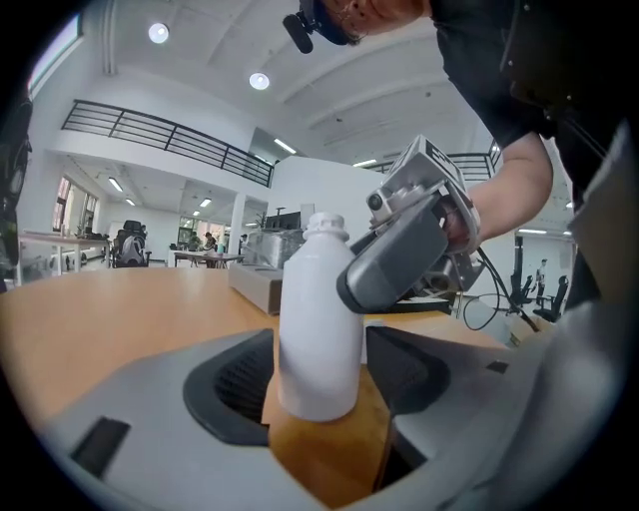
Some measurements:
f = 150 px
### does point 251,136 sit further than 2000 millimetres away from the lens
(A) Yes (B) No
(A)

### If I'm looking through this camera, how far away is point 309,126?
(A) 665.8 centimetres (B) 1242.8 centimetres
(A)

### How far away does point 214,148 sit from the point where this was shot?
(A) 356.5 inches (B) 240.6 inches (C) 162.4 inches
(C)

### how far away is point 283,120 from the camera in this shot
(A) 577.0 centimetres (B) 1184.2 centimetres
(A)

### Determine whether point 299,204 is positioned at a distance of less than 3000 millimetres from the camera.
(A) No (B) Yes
(A)

